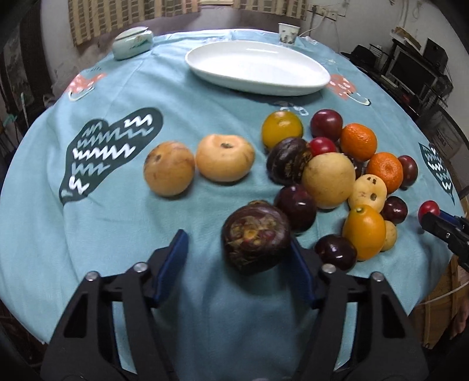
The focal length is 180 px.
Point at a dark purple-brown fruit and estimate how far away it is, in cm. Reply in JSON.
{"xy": [256, 232], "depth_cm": 9.4}
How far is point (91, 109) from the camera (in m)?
0.206
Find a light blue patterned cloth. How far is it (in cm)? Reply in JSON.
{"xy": [210, 335], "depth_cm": 7.8}
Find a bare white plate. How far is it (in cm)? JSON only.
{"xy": [251, 66], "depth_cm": 28.2}
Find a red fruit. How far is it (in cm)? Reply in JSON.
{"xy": [319, 146], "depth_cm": 14.2}
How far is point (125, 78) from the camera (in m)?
0.265
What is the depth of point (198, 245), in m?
0.117
